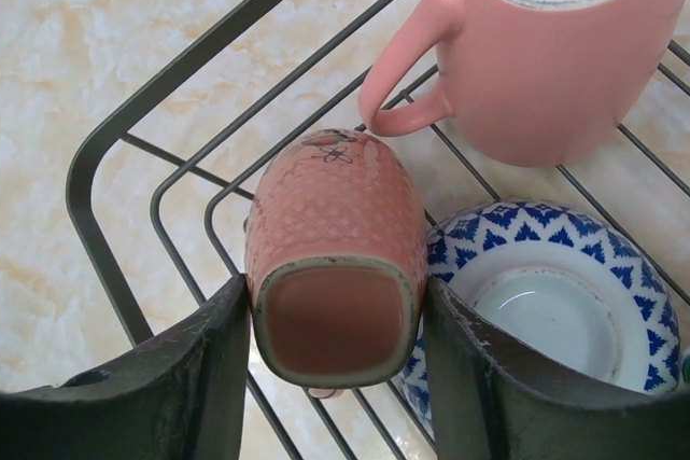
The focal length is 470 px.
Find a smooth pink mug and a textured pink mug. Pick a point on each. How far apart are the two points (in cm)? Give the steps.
Smooth pink mug: at (554, 58), depth: about 12.8 cm
Textured pink mug: at (334, 231), depth: about 12.7 cm
Offset across the image: about 7.7 cm
Depth offset = 12.8 - 12.7 = 0.1 cm
Distance = sqrt(offset across the image^2 + depth offset^2) = sqrt(7.7^2 + 0.1^2) = 7.7 cm
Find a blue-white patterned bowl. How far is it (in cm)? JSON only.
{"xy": [565, 306], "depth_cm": 14.8}
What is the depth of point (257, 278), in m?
0.126
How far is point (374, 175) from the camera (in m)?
0.144
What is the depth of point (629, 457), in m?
0.046
